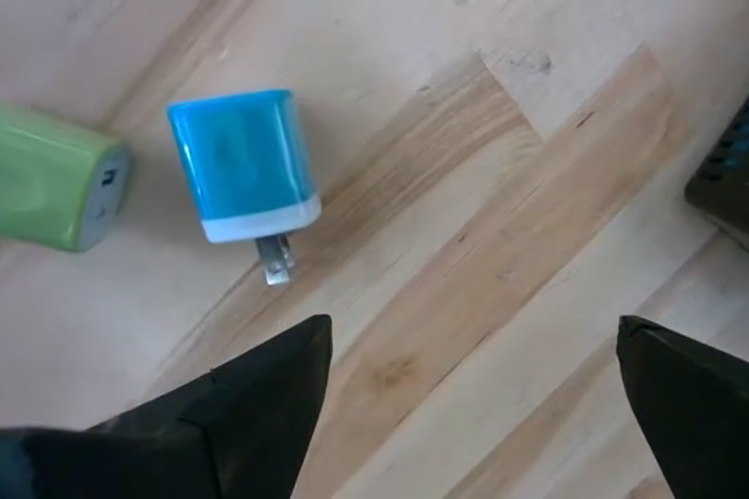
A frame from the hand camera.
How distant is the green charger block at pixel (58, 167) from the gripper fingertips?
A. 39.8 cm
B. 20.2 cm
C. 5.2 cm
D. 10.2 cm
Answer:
D. 10.2 cm
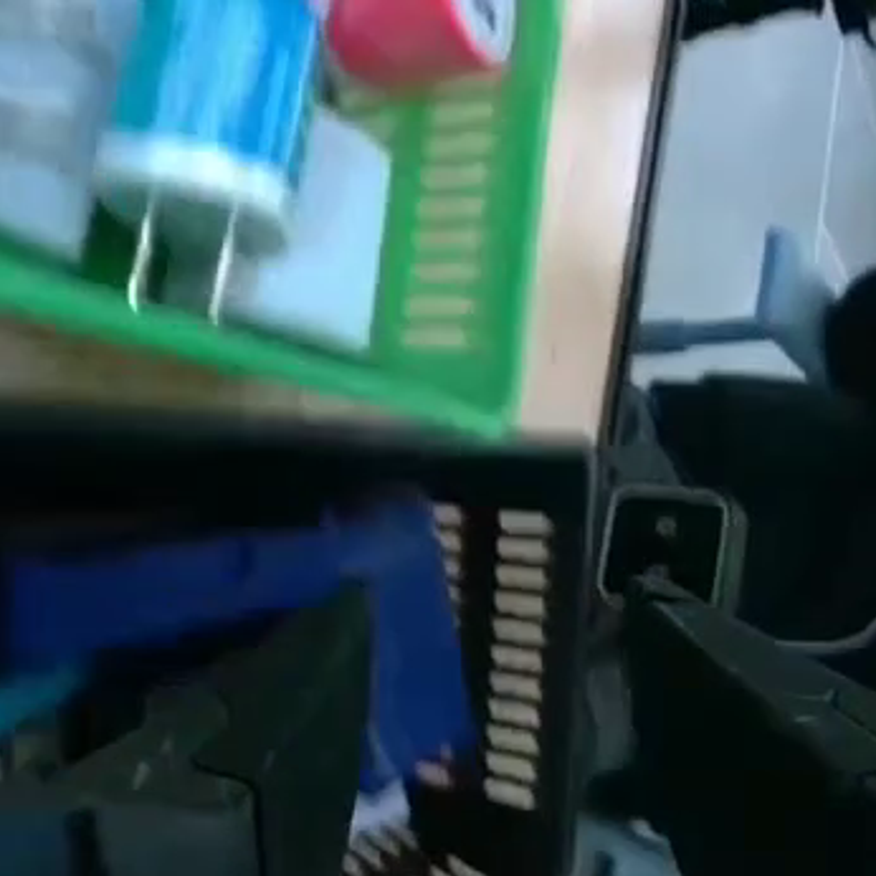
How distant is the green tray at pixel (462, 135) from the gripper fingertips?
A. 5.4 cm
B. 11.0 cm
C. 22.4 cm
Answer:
B. 11.0 cm
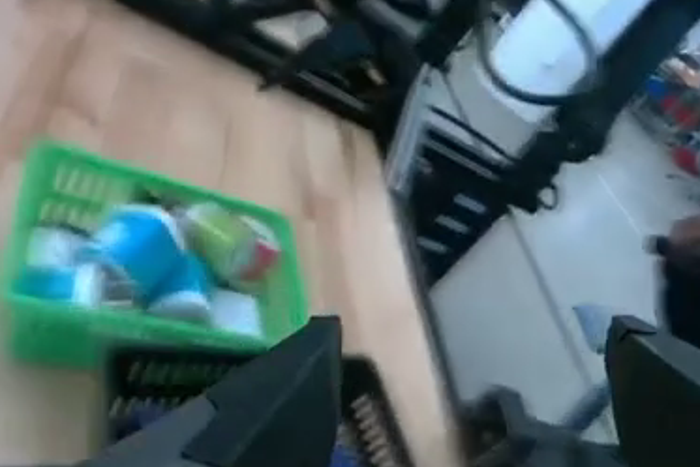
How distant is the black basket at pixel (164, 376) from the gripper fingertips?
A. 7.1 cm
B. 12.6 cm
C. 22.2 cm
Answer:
C. 22.2 cm
